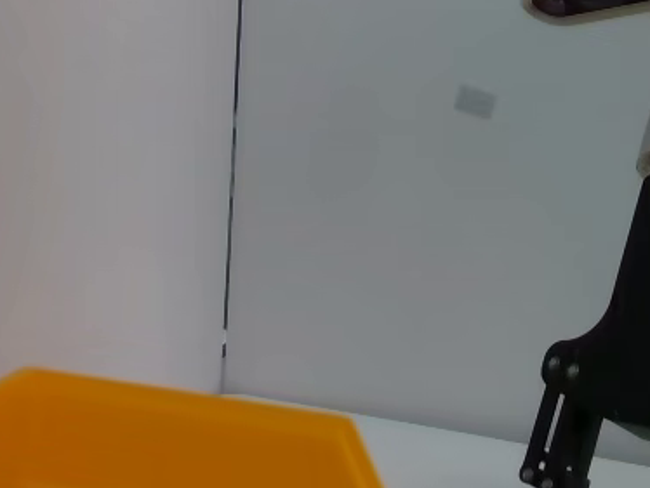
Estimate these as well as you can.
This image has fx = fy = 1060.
The segment joining the surface at <26, 14> and the surface at <371, 273> has a length of 34.1 centimetres.
The distance from the camera to the surface at <26, 14> is 59.0 centimetres.
Of the two, the surface at <98, 299> and the surface at <371, 273>, the one nearest the camera is the surface at <98, 299>.
The camera's distance to the surface at <21, 136> comes out to 60.0 centimetres.
The actual distance between the surface at <449, 167> and the surface at <570, 290> is close to 12.9 centimetres.
The distance between the lens and the surface at <449, 167> is 79.3 centimetres.
The surface at <129, 447> appears at a camera distance of 54.0 centimetres.
The surface at <570, 290> is at a depth of 78.2 centimetres.
